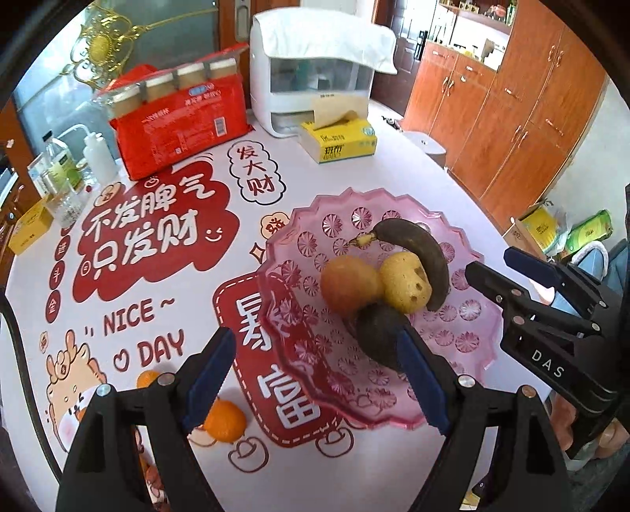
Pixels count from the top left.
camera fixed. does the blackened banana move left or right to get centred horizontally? Left.
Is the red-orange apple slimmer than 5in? Yes.
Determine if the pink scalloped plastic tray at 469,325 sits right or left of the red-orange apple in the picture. Right.
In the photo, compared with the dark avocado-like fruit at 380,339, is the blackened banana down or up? Up.
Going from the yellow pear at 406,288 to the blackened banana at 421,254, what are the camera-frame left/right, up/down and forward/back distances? Right by 1.4in / up by 1.5in / forward by 1.5in.
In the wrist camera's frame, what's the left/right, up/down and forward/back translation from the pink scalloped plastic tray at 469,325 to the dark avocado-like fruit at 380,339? Left by 4.7in / down by 0.0in / back by 0.7in.
